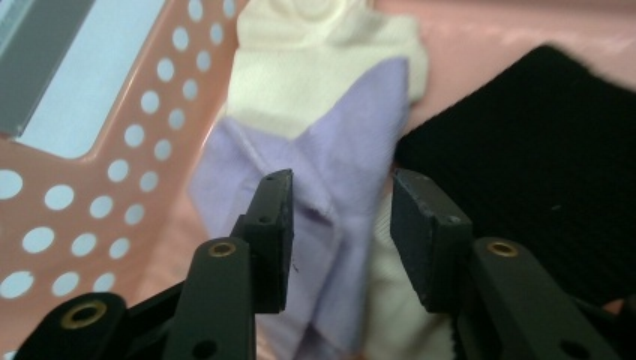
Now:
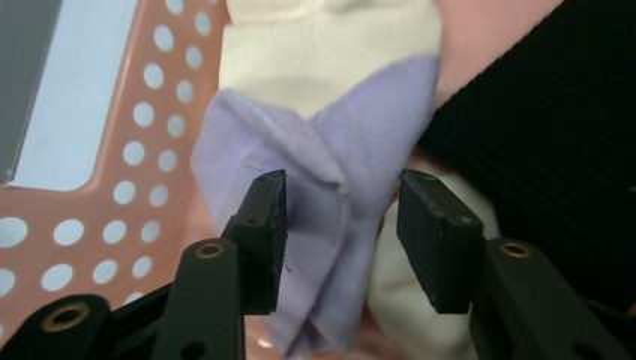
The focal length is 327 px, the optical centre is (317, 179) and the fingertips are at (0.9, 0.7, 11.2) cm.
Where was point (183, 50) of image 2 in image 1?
[195, 53]
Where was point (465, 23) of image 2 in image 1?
[445, 65]
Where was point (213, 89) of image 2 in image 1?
[219, 98]
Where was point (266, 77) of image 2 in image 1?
[271, 96]
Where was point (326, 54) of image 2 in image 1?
[326, 80]
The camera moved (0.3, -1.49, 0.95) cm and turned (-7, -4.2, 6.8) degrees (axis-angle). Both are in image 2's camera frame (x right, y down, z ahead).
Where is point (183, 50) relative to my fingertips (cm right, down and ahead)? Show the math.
In image 1: (195, 53)
Lens distortion: small
With the camera's turn undone = (195, 53) rotated by (7, 4.2, -6.8) degrees = (199, 24)
Disparity in y = 24 - 50 = -26 px
Pixels from centre = 24 - 179 = -155 px
Depth = (focal length * move down - pixels from centre * move ahead) / disparity = (327 * (-1.49) - (-155) * 0.95) / (-26) = (-487.23 - (-147.25)) / (-26) = -339.98 / (-26) = 13.1 cm
Right of the camera = (x - centre x) * depth / focal length = (183 - 317) * 13.1 / 327 = -5.4 cm
Down from the camera = (y - centre y) * depth / focal length = (50 - 179) * 13.1 / 327 = -5.2 cm
Offset = (right, down, depth) - fingertips = (-5.4, -5.2, 13.1) - (0.9, 0.7, 11.2) = (-6.3, -5.9, 1.9) cm
If I closed now, would that point be between the fingertips? no
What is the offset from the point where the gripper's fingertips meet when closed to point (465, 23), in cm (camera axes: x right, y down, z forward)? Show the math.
In image 1: (445, 65)
Lens distortion: small
With the camera's turn undone = (445, 65) rotated by (7, 4.2, -6.8) degrees = (463, -4)
Disparity in y = -4 - 23 = -27 px
Pixels from centre = -4 - 179 = -183 px
Depth = (focal length * move down - pixels from centre * move ahead) / disparity = (327 * (-1.49) - (-183) * 0.95) / (-27) = (-487.23 - (-173.85)) / (-27) = -313.38 / (-27) = 11.6 cm
Right of the camera = (x - centre x) * depth / focal length = (465 - 317) * 11.6 / 327 = 5.3 cm
Down from the camera = (y - centre y) * depth / focal length = (23 - 179) * 11.6 / 327 = -5.5 cm
Offset = (right, down, depth) - fingertips = (5.3, -5.5, 11.6) - (0.9, 0.7, 11.2) = (4.4, -6.2, 0.4) cm
If I closed now, would that point be between the fingertips? no
